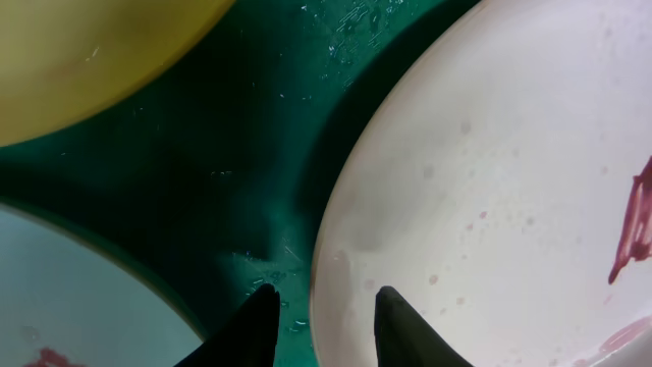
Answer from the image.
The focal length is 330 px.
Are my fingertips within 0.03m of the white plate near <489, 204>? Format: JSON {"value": false}
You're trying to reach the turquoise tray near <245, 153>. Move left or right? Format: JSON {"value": "left"}
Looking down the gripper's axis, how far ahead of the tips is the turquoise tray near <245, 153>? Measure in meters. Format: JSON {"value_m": 0.017}
